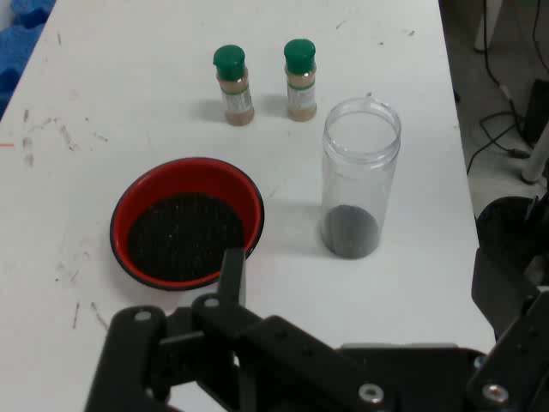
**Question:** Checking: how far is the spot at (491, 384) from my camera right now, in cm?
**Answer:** ~9.9 cm

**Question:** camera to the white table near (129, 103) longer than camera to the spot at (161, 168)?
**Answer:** yes

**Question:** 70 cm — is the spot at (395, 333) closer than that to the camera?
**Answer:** yes

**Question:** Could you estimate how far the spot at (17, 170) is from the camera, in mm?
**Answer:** ~645 mm

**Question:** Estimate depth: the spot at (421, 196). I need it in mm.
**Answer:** ~586 mm

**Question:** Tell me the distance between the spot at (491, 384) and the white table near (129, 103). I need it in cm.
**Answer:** ~66.5 cm

